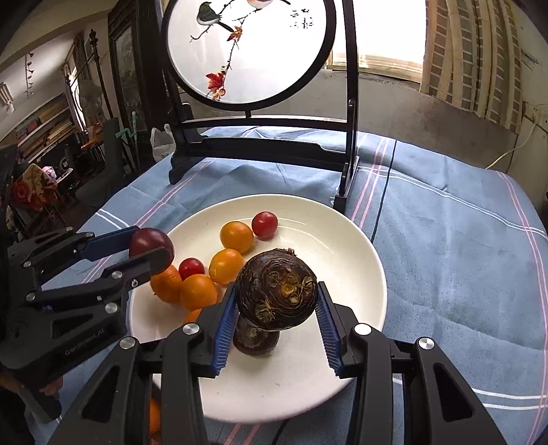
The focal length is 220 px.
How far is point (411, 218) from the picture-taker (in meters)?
0.270

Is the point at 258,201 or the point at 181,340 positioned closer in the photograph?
the point at 181,340

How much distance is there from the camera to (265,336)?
0.158 meters

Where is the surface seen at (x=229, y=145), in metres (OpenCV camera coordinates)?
(-0.085, -0.147, 0.396)

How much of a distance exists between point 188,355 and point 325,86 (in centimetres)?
104.9

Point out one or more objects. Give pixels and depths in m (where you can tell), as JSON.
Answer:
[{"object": "striped blue tablecloth", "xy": [455, 246], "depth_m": 0.220}, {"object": "dark brown water chestnut", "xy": [255, 341]}, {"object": "dark red plum", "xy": [150, 241], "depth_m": 0.146}, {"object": "round painted bird screen", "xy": [248, 42]}, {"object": "white plate", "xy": [348, 253], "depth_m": 0.218}]

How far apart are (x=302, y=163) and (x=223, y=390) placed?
0.326 meters

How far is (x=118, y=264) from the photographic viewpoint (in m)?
0.111

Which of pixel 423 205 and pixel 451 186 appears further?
pixel 451 186

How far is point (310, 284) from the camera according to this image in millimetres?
109

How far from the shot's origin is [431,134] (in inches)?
27.98

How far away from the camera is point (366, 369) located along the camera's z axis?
5.3 centimetres

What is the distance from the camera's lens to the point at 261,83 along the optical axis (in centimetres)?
28.9

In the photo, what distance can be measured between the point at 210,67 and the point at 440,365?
0.424 meters

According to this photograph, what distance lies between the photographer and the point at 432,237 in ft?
0.783

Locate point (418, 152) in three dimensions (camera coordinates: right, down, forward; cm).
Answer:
(32.4, -16.3, 40.1)

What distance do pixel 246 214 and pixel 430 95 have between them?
2.526 feet

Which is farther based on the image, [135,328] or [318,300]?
[135,328]
